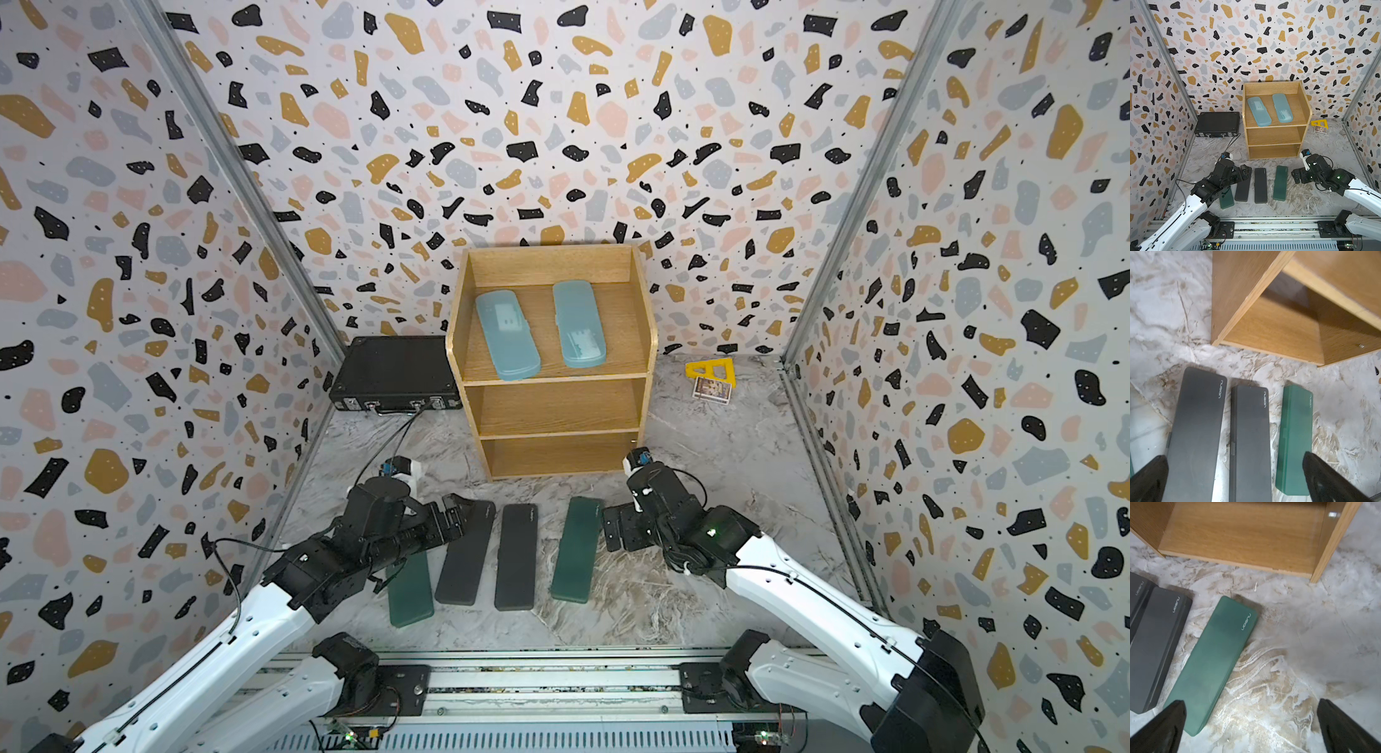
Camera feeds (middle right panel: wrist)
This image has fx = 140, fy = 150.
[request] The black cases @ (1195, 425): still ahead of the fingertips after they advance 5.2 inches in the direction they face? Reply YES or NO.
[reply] NO
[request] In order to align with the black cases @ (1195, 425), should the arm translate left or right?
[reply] left
